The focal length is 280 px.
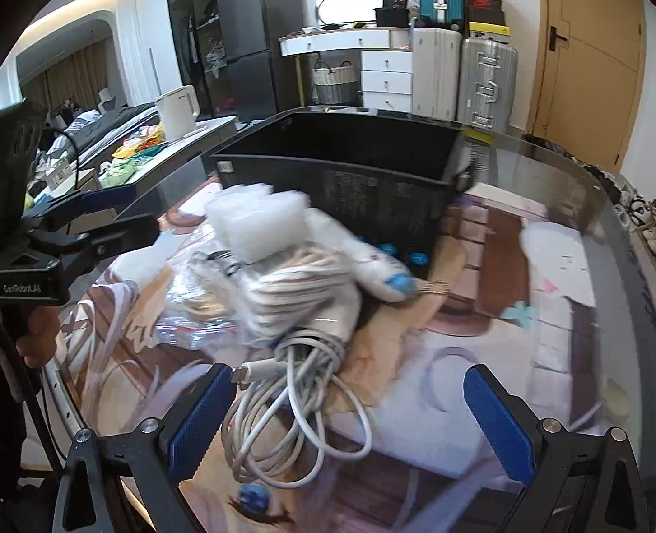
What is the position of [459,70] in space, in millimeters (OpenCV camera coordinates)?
(765, -1237, 1250)

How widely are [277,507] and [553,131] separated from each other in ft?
8.215

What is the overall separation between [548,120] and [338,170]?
2.337 meters

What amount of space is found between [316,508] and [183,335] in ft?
0.427

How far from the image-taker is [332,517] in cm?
8.7

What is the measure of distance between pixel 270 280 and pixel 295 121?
0.219 metres

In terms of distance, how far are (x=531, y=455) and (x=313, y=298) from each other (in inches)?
4.27

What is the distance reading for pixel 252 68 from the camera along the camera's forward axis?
1817mm

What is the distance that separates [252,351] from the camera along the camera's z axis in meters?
0.157

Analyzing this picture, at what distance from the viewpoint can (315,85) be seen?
1817mm

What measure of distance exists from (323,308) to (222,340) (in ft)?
0.243

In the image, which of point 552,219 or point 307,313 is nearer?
point 307,313

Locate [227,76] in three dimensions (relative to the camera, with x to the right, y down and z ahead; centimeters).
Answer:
(-97.6, -180.5, 204.4)

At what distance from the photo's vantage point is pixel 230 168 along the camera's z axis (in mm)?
197

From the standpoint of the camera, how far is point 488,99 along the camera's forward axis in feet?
4.087

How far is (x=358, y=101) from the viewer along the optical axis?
1.860 m

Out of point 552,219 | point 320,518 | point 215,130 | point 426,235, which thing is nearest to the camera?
point 320,518

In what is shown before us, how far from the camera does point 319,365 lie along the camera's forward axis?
13.0 centimetres

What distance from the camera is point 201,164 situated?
15.88 inches

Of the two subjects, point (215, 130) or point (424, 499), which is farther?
point (215, 130)

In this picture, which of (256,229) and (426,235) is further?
(426,235)

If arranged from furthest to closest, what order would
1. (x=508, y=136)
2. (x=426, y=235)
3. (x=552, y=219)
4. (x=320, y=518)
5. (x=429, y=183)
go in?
(x=508, y=136), (x=552, y=219), (x=426, y=235), (x=429, y=183), (x=320, y=518)

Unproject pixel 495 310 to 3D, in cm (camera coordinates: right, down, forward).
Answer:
(11.0, 2.8, 15.8)
